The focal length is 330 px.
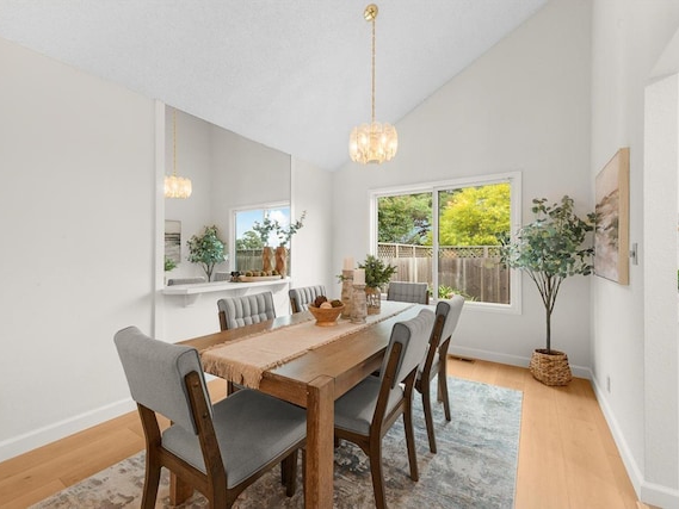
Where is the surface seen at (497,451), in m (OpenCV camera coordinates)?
(0.98, 1.23, 2.00)

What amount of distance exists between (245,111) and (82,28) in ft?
4.25

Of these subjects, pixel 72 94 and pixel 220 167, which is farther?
pixel 220 167

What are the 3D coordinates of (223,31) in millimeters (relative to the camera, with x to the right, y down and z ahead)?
(-843, -1629, 2395)

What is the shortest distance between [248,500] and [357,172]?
383 centimetres

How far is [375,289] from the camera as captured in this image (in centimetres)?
252

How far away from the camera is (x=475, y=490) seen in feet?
5.48

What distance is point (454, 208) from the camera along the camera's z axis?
12.8 ft

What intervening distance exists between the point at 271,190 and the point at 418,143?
1.91 m

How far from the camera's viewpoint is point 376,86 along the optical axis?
11.5 feet

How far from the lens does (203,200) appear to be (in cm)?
309

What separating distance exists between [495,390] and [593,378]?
36.7 inches

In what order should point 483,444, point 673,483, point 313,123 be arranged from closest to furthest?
point 673,483 < point 483,444 < point 313,123

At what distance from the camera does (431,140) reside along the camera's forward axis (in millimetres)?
3950

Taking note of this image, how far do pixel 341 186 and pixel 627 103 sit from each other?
3256 mm

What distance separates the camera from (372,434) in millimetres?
1441

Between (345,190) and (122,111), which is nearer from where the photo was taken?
(122,111)

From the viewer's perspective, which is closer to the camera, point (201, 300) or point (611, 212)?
point (611, 212)

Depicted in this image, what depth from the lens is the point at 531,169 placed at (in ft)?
10.9

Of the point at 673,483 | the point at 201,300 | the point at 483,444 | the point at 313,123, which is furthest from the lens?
the point at 313,123

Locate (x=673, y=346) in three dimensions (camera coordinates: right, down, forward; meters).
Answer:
(1.62, 0.44, 1.53)

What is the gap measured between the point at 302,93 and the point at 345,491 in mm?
3263

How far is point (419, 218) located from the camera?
4.17 meters
